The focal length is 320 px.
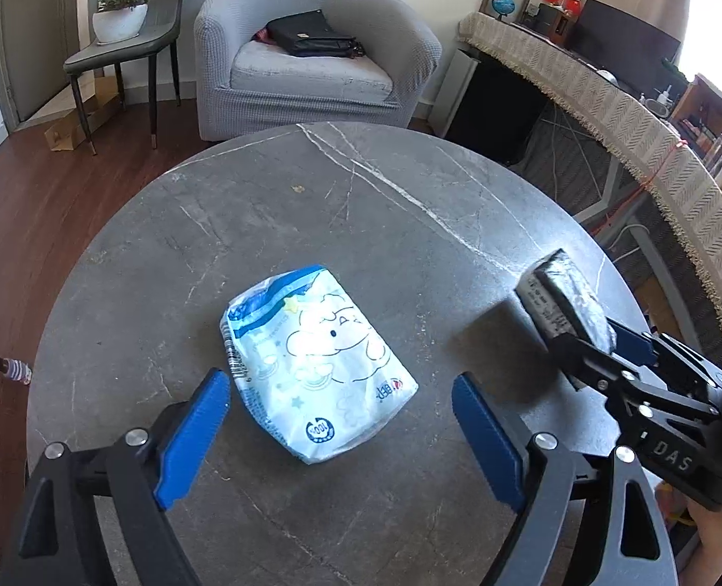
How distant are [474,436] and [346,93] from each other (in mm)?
934

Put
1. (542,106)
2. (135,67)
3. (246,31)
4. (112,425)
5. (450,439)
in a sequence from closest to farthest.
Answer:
(112,425)
(450,439)
(246,31)
(135,67)
(542,106)

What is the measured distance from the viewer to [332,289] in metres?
0.139

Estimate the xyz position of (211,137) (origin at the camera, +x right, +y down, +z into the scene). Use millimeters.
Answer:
(-459, -487, 827)

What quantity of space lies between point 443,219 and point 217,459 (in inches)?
7.81

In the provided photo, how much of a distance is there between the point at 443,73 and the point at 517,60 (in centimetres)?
48.1

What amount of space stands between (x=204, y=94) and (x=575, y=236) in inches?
36.55

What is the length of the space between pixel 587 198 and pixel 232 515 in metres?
1.488

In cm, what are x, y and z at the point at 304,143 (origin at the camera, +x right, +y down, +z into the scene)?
(-4.2, -11.7, 22.6)

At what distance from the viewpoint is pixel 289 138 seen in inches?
8.86

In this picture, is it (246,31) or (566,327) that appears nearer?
(566,327)

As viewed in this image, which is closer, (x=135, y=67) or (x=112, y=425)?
(x=112, y=425)

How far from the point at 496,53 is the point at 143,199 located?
1.392 meters

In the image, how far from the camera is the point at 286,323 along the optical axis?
0.124m

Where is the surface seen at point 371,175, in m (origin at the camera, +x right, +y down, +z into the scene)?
(0.008, -0.086, 0.222)

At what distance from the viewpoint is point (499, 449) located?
75 millimetres

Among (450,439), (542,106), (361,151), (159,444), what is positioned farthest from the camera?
(542,106)

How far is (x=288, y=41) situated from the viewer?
761mm

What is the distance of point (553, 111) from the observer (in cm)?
115.1

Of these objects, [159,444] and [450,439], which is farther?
[450,439]

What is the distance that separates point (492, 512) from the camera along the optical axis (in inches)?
4.54

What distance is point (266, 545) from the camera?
0.292 ft

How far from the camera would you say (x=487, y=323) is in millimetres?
175
